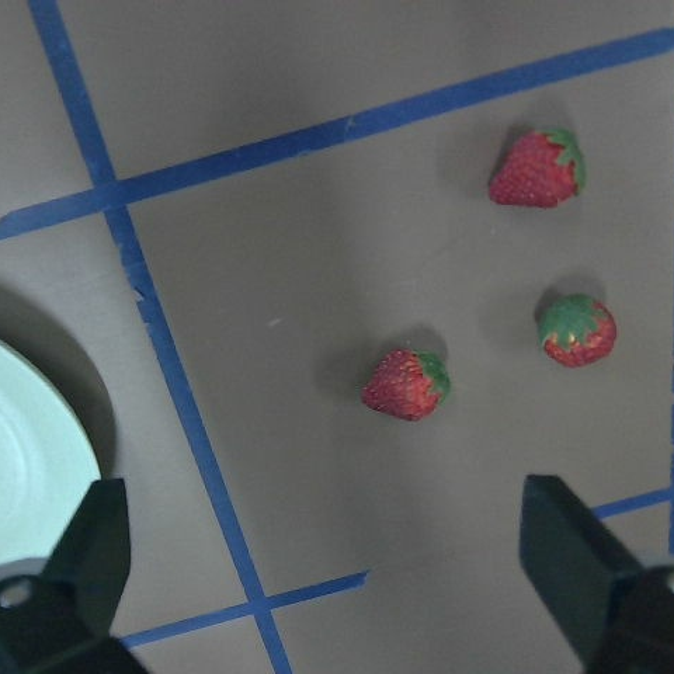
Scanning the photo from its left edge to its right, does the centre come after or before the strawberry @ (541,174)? before
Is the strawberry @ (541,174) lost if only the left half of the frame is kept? yes
